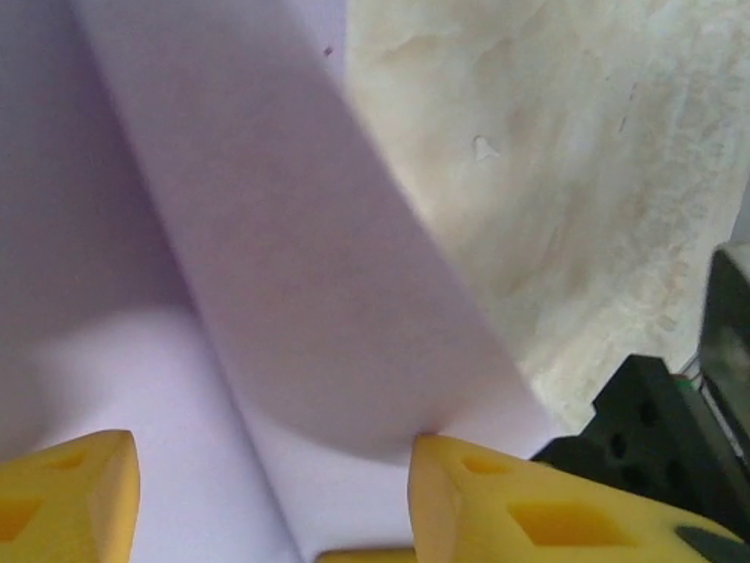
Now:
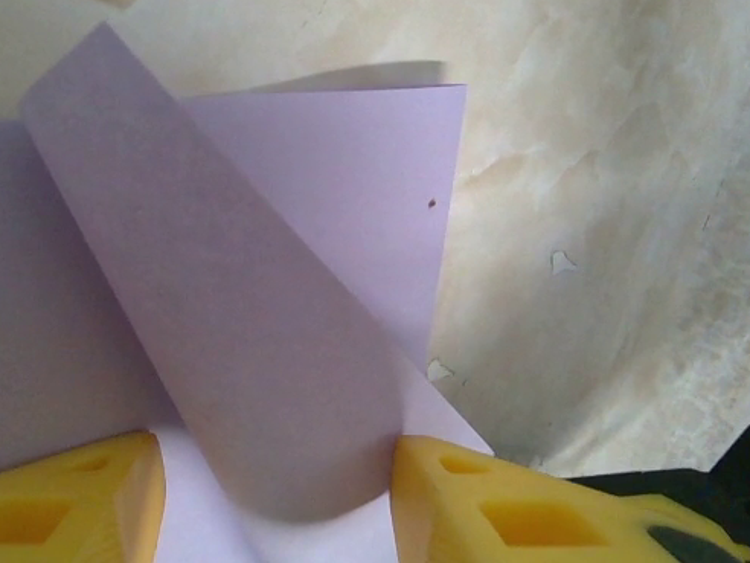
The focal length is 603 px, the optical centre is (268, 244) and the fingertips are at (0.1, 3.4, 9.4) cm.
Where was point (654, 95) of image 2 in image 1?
out of view
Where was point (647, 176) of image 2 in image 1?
[561, 70]
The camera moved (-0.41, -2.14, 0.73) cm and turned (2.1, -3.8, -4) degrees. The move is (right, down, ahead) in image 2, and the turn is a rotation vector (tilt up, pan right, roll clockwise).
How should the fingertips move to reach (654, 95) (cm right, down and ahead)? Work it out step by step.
In image 1: out of view, so can't triangulate
Depth ≈ 16.8 cm
Right of the camera ≈ 10.9 cm
Down from the camera ≈ -4.2 cm
Offset = (right, down, depth) − fingertips = (10.9, -4.2, 16.8) − (0.1, 3.4, 9.4) = (10.8, -7.6, 7.4) cm
Between the fingers? no
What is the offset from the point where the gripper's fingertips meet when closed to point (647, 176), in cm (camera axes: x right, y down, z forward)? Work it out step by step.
In image 1: (561, 70)
Lens distortion: small
Corrected for the turn = (561, 70) rotated by (-2.1, 3.8, 4) degrees = (620, 111)
Shift in y = 111 − 176 = -65 px
Pixels from centre = 111 − 244 = -133 px
Depth = (focal length × move down − pixels from centre × move ahead) / shift = (603 × (-2.14) − (-133) × 0.73) / (-65) = (-1290.42 − (-97.09)) / (-65) = -1193.33 / (-65) = 18.4 cm
Right of the camera = (x − centre x) × depth / focal length = (647 − 268) × 18.4 / 603 = 11.6 cm
Down from the camera = (y − centre y) × depth / focal length = (176 − 244) × 18.4 / 603 = -2.1 cm
Offset = (right, down, depth) − fingertips = (11.6, -2.1, 18.4) − (0.1, 3.4, 9.4) = (11.5, -5.5, 9.0) cm
Between the fingers? no
